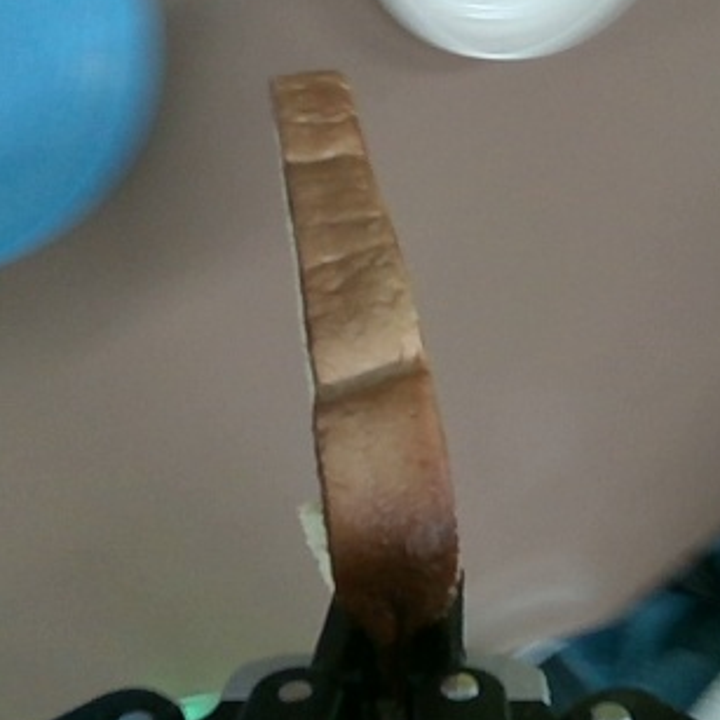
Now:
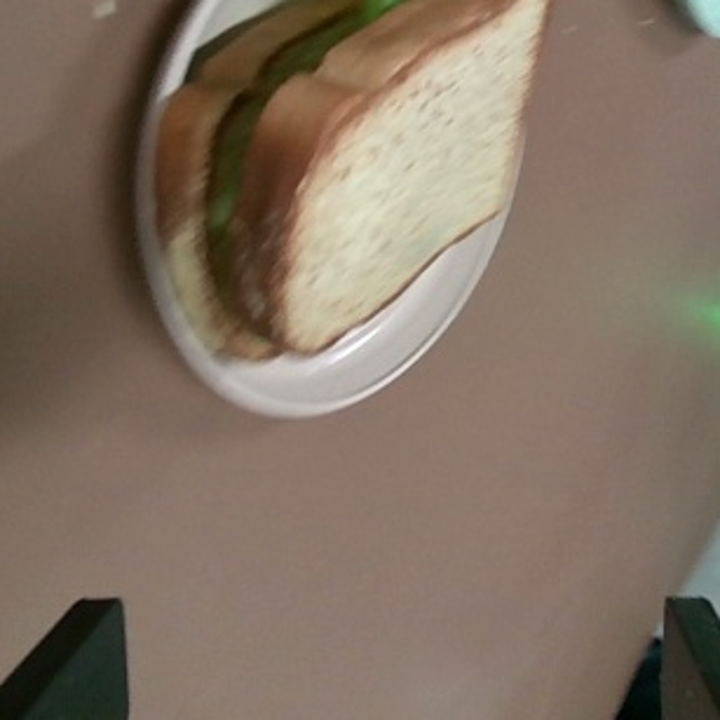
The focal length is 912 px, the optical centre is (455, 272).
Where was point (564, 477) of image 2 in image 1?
[690, 259]
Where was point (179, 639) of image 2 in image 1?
hidden
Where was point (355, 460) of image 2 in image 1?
[489, 137]
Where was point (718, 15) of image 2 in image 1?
out of view
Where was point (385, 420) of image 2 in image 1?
[521, 114]
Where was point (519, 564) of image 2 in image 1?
[631, 321]
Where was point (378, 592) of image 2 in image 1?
[492, 268]
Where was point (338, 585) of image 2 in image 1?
[458, 241]
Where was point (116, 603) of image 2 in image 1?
on the gripper
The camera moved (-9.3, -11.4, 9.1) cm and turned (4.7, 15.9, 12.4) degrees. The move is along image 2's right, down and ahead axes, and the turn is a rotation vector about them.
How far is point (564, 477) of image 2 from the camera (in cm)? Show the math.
Match in image 1: (690, 259)
Lens distortion: small
With the camera's turn undone = (690, 259) rotated by (-4.7, -15.9, -12.4) degrees = (434, 311)
Parallax in y = 311 - 477 = -166 px
Pixels from centre = 311 - 272 = 39 px
Depth = (focal length * move down - pixels from centre * move ahead) / parallax = (912 * (-11.4) - 39 * 9.1) / (-166) = (-10396.8 - 354.9) / (-166) = -10751.7 / (-166) = 64.8 cm
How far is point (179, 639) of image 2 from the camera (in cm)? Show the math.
Match in image 1: hidden, so can't triangulate
Depth ≈ 37.3 cm
